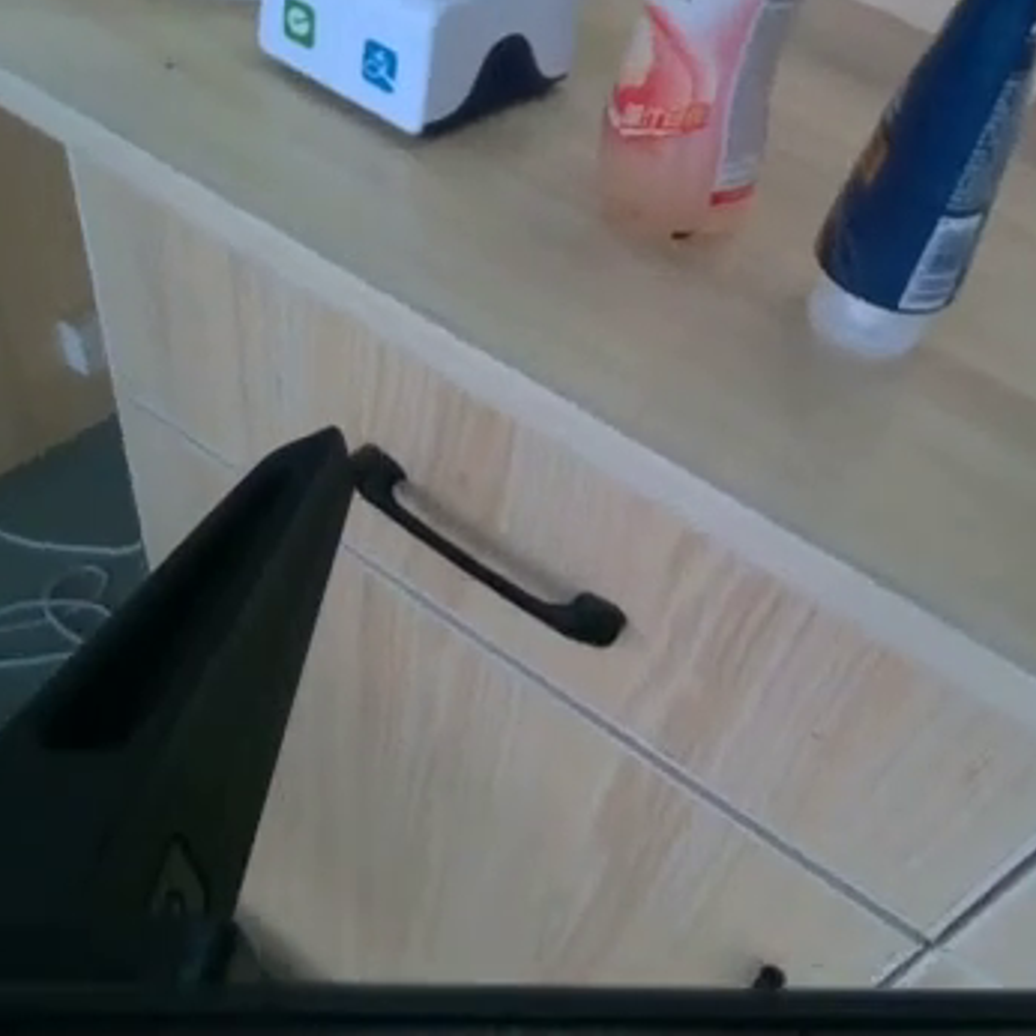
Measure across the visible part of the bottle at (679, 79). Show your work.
True size: about 5.9 cm
Edges: (621, 63), (768, 104)
Size in the image = sqrt((768 - 621)^2 + (104 - 63)^2) = 153 px
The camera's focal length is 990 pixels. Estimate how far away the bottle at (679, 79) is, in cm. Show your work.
Distance = focal length * true size / size in the image = 990 * 5.9 / 153 = 38.2 cm
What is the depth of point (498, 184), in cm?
43.1
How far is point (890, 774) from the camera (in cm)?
36.3
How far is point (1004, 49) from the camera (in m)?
0.296
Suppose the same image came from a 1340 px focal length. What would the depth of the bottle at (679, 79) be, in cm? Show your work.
Distance = focal length * true size / size in the image = 1340 * 5.9 / 153 = 51.7 cm
